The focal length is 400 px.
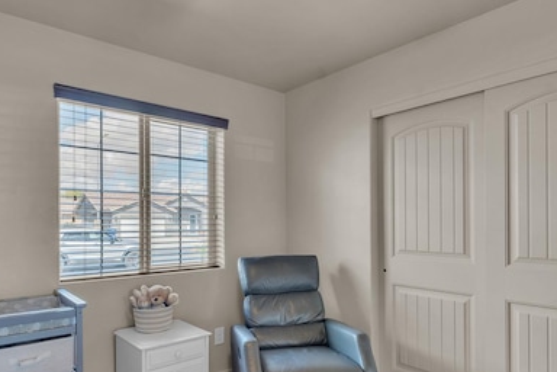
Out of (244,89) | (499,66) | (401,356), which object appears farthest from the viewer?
(244,89)

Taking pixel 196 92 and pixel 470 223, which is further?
pixel 196 92

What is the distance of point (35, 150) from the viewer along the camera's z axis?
7.48ft

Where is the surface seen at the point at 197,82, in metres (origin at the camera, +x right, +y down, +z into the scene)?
(-0.62, -0.78, 3.06)

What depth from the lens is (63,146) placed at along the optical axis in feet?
7.89

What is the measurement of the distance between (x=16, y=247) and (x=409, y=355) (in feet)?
8.43

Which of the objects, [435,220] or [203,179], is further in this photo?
[203,179]

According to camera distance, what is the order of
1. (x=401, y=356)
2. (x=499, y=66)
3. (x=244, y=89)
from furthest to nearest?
1. (x=244, y=89)
2. (x=401, y=356)
3. (x=499, y=66)

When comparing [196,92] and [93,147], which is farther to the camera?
[196,92]

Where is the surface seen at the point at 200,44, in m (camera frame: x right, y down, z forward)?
(-0.52, -0.92, 2.66)

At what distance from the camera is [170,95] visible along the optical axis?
9.50 ft

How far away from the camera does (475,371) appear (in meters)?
2.35

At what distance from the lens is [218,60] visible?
2915 mm

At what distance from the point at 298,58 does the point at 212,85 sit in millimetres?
702

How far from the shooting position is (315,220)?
3.29 m

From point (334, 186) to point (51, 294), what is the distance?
210cm

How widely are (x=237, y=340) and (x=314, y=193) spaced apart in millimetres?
1427

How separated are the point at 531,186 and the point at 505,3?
996 mm

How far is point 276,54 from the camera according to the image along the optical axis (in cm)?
285

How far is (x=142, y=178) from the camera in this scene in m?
2.75

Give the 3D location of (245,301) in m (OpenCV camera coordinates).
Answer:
(-0.23, 0.80, 2.68)

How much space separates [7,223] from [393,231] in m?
2.43

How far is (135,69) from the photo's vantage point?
8.95ft
